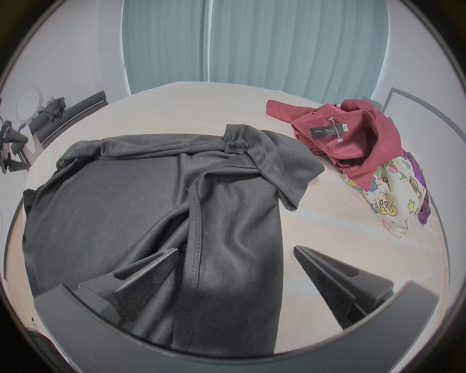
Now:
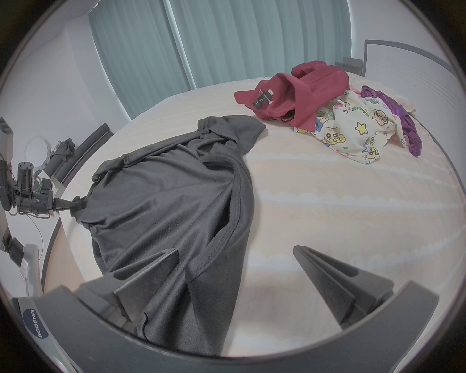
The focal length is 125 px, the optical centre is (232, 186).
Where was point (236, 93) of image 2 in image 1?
[269, 102]
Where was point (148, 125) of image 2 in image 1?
[147, 106]
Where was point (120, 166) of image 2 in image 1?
[94, 156]
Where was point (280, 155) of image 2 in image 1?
[340, 220]
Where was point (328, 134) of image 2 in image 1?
[381, 200]
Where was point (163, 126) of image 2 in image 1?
[166, 112]
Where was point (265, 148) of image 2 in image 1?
[323, 203]
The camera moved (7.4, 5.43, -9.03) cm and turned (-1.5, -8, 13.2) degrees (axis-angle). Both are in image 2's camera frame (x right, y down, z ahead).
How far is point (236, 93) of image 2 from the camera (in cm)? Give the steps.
Match in image 1: (269, 102)
Lens distortion: too large to triangulate
Depth ≈ 37.2 cm
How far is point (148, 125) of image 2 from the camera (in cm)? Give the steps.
Match in image 1: (147, 106)
Lens distortion: too large to triangulate
Depth ≈ 51.8 cm
